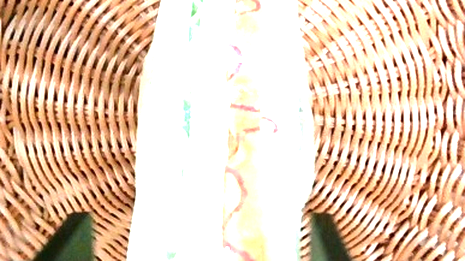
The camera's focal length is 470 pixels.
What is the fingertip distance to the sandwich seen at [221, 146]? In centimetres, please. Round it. 4 cm
